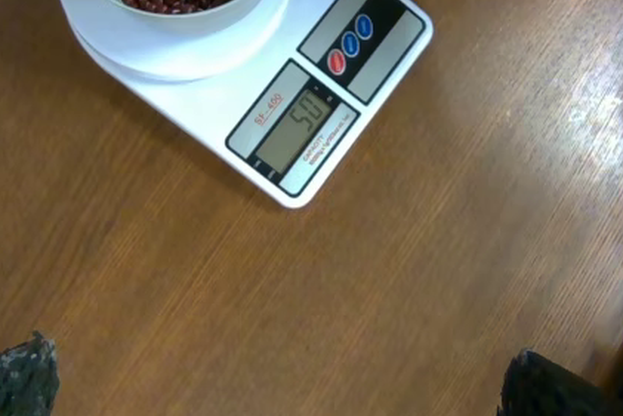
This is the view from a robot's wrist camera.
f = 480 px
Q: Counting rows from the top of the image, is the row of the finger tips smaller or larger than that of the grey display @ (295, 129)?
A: larger
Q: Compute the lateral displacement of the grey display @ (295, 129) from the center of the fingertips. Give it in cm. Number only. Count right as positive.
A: 0.4
